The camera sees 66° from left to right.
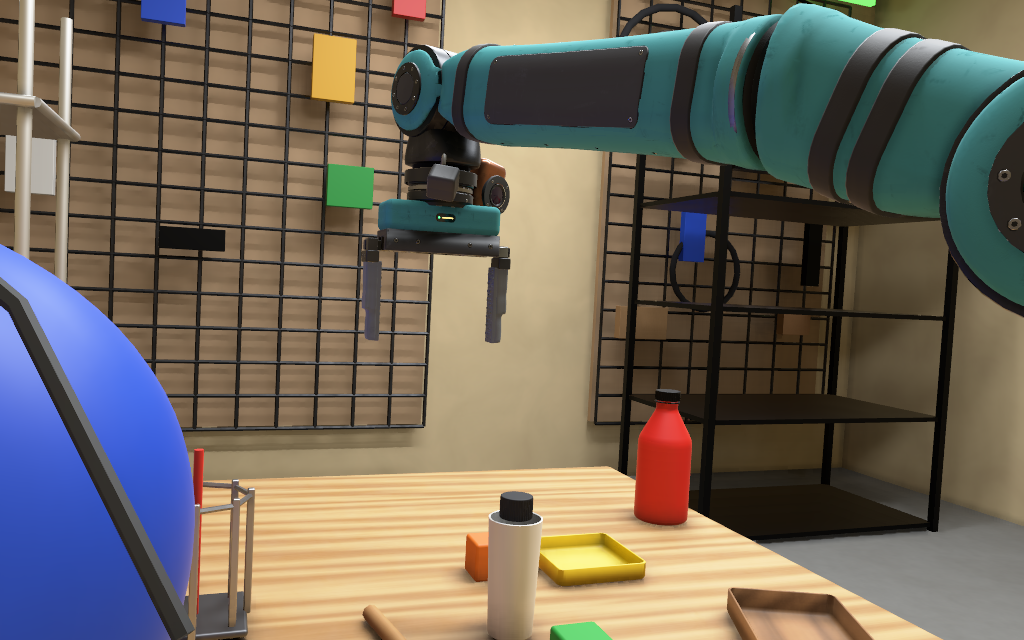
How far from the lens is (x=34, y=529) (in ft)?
1.089

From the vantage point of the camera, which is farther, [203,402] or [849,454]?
[849,454]

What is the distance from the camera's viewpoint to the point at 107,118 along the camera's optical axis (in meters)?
3.602

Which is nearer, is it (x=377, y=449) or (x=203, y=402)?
(x=203, y=402)

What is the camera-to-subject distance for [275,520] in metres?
1.225

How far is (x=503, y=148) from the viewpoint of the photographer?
4.346 metres

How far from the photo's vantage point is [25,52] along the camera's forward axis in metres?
1.374

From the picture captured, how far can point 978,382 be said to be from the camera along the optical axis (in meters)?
4.371

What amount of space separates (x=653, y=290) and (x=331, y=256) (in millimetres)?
1870

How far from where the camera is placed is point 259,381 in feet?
12.808

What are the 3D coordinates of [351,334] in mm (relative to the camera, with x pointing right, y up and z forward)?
(-825, -75, 4045)

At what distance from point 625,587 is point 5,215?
11.580 ft

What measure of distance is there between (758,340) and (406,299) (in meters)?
2.247

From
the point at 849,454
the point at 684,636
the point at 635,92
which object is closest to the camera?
the point at 635,92

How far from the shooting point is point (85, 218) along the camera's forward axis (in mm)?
3597

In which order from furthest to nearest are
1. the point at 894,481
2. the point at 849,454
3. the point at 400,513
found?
the point at 849,454 > the point at 894,481 > the point at 400,513

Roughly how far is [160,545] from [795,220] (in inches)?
171.52

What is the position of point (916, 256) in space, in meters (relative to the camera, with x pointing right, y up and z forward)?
(2.462, 0.387, 4.790)

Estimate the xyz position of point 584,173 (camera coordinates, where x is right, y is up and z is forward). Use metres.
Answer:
(0.417, 0.842, 4.523)

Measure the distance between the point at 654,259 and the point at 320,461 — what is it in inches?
86.61

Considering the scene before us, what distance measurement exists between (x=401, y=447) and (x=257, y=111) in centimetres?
186.9

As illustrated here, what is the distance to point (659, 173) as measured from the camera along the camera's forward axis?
15.091 feet
